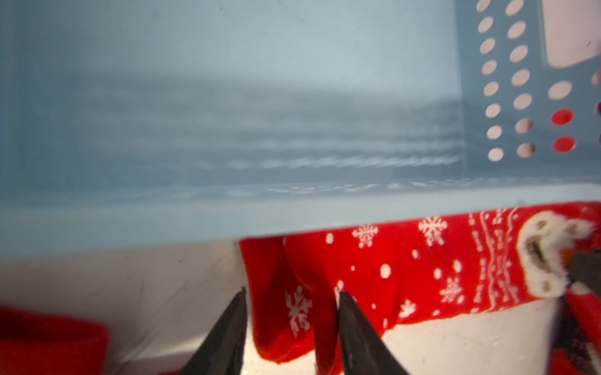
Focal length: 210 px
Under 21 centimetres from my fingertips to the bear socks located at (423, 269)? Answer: Yes
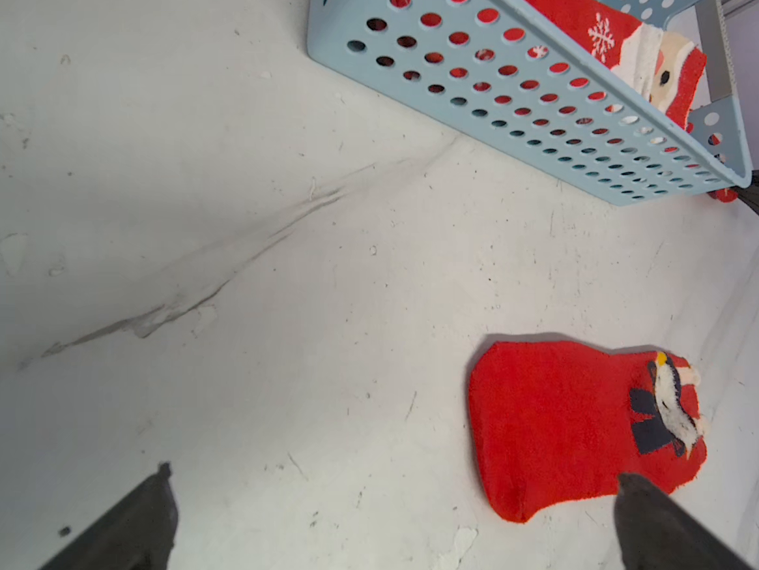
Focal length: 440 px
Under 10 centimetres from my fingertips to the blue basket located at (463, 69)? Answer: No
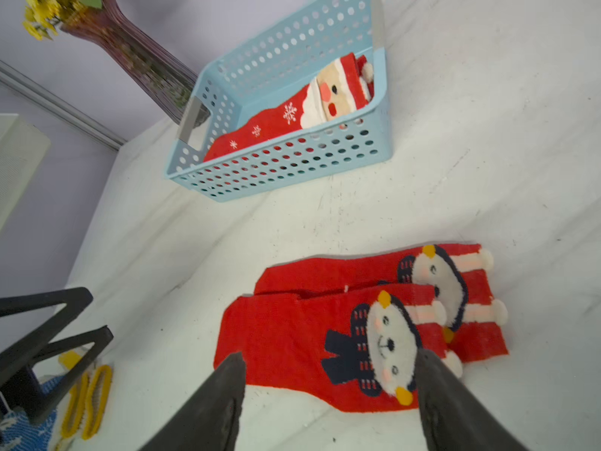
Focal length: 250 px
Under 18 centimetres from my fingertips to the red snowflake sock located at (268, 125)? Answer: No
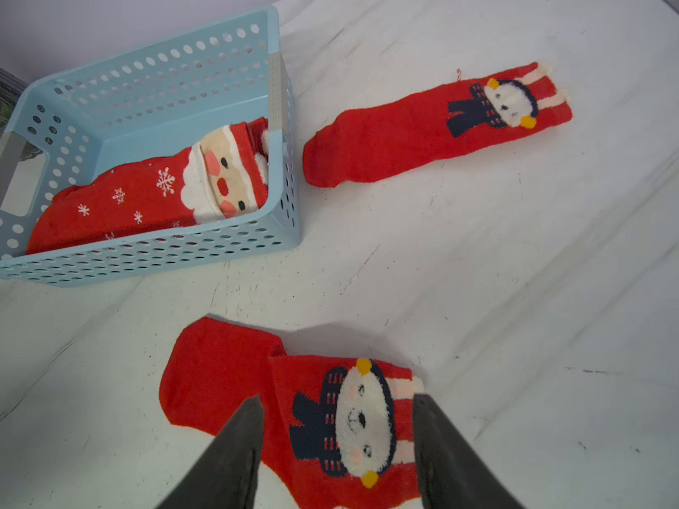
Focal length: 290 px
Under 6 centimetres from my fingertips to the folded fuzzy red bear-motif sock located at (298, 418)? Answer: No
